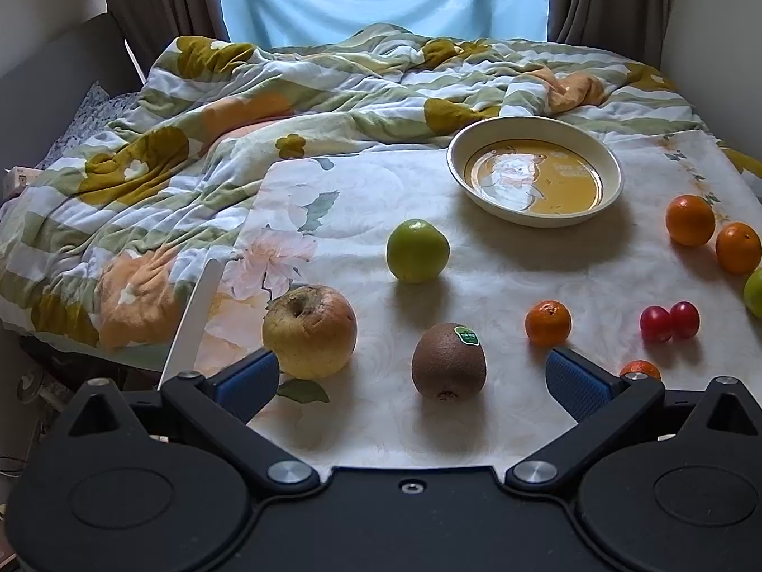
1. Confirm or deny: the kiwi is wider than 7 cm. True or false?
False
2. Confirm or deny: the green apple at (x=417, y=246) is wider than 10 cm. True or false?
False
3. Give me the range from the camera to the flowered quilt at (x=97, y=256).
68.2 cm
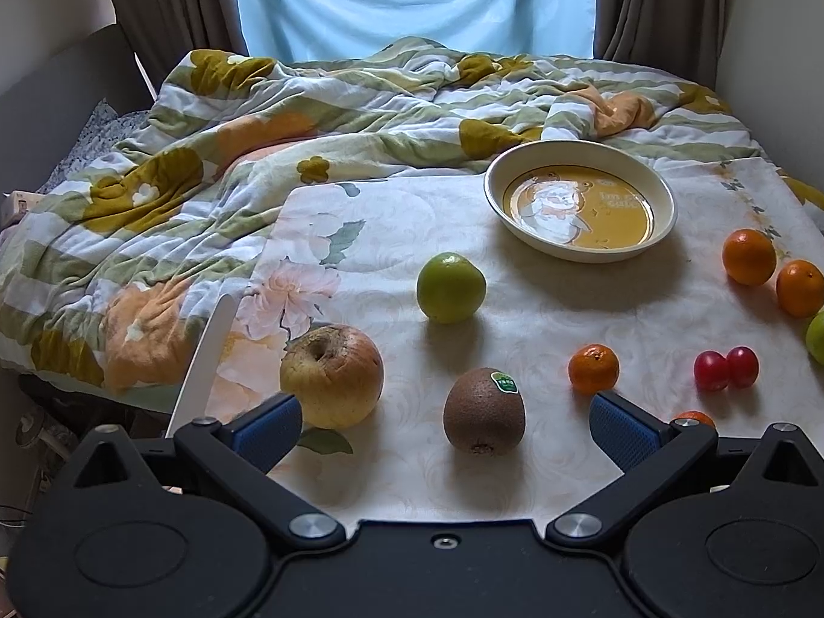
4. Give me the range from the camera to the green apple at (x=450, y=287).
33.4 cm
